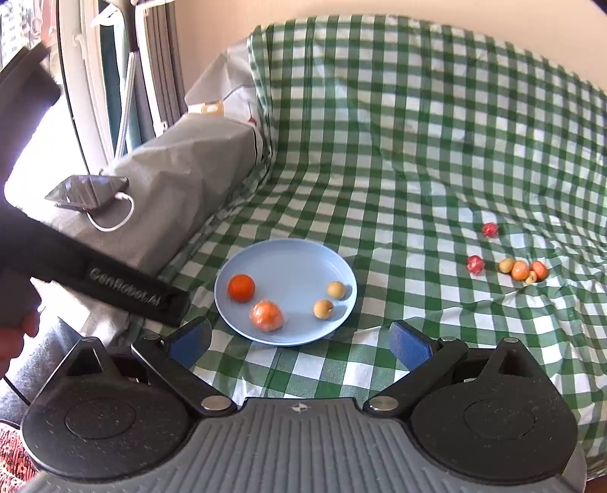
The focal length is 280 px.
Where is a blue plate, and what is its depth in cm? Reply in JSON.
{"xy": [291, 272], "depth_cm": 42.0}
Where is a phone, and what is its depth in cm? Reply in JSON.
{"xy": [79, 192], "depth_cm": 31.0}
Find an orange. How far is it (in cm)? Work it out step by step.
Location: (241, 286)
Edges: (235, 300), (247, 275)
Size in the image = √((247 - 235)² + (300 - 275)²) = 28 px
True size ≈ 3.8 cm
Distance = focal length × true size / size in the image = 280 × 3.8 / 28 = 38.0 cm
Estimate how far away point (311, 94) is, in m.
0.62
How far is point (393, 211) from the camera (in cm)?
55.0
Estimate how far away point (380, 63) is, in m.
0.54
